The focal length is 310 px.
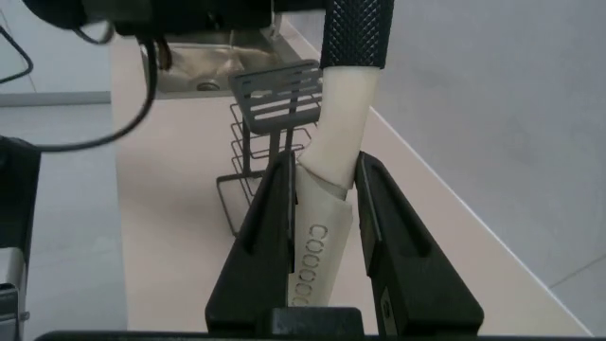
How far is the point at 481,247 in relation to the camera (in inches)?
21.71

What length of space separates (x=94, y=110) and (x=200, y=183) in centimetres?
174.2

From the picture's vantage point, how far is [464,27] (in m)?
0.57

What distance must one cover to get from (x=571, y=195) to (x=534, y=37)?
0.24m

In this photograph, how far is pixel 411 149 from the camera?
0.71m

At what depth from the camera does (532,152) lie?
485 mm

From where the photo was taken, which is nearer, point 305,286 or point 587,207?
point 305,286

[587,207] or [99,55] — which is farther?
[99,55]

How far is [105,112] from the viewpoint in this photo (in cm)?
186.9

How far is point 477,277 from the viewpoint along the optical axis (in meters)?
0.52

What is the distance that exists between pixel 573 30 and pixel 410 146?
0.34m

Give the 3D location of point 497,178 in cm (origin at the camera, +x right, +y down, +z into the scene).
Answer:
(34.4, 1.6, 53.9)

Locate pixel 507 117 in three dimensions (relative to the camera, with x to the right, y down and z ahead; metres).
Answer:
(0.344, -0.086, 0.515)

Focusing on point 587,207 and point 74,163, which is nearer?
point 587,207

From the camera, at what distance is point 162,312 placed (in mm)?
376

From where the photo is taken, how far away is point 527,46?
47.8cm

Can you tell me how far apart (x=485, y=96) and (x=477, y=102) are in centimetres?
1.7

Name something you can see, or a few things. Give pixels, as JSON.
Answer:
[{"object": "wire rack", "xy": [279, 90]}]
